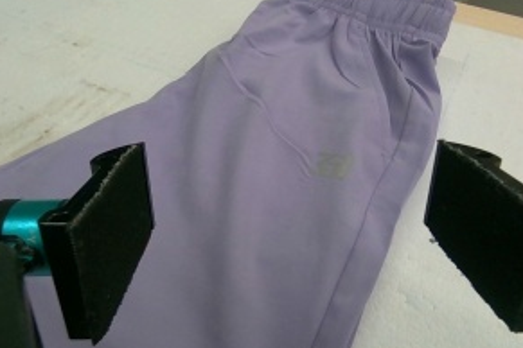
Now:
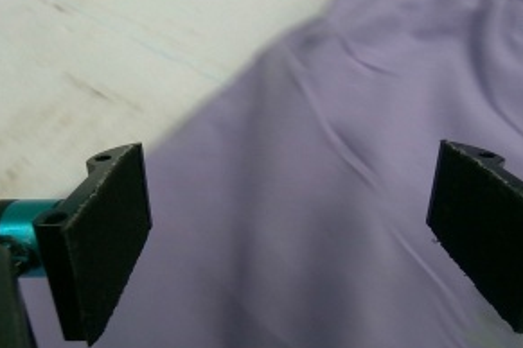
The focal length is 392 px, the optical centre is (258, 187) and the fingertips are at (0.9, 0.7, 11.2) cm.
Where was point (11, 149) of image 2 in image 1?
[47, 119]
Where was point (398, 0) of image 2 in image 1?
[284, 21]
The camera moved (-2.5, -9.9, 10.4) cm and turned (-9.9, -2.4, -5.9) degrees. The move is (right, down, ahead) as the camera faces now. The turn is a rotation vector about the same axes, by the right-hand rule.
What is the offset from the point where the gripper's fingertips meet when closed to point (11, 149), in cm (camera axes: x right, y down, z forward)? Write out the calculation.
Same point in image 1: (47, 119)
Lens distortion: small
Corrected for the turn = (47, 119) rotated by (9.9, 2.4, 5.9) degrees = (69, 27)
Parallax in y = 27 - 149 = -122 px
Pixels from centre = 27 - 187 = -160 px
Depth = (focal length · move down - pixels from centre · move ahead) / parallax = (392 · (-9.9) - (-160) · 10.4) / (-122) = (-3880.8 - (-1664)) / (-122) = -2216.8 / (-122) = 18.2 cm
Right of the camera = (x - centre x) · depth / focal length = (11 - 258) · 18.2 / 392 = -11.5 cm
Down from the camera = (y - centre y) · depth / focal length = (149 - 187) · 18.2 / 392 = -1.8 cm
Offset = (right, down, depth) - fingertips = (-11.5, -1.8, 18.2) - (0.9, 0.7, 11.2) = (-12.4, -2.5, 7.0) cm
Between the fingers? no
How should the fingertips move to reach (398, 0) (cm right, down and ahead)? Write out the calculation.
Same point in image 1: (284, 21)
Lens distortion: small
Corrected for the turn = (284, 21) rotated by (9.9, 2.4, 5.9) degrees = (326, -62)
Parallax in x = 326 - 398 = -72 px
Pixels from centre = 326 - 258 = 68 px
Depth = (focal length · move right - pixels from centre · move ahead) / parallax = (392 · (-2.5) - 68 · 10.4) / (-72) = (-980 - 707.2) / (-72) = -1687.2 / (-72) = 23.4 cm
Right of the camera = (x - centre x) · depth / focal length = (398 - 258) · 23.4 / 392 = 8.4 cm
Down from the camera = (y - centre y) · depth / focal length = (0 - 187) · 23.4 / 392 = -11.2 cm
Offset = (right, down, depth) - fingertips = (8.4, -11.2, 23.4) - (0.9, 0.7, 11.2) = (7.5, -11.9, 12.2) cm
Between the fingers? no
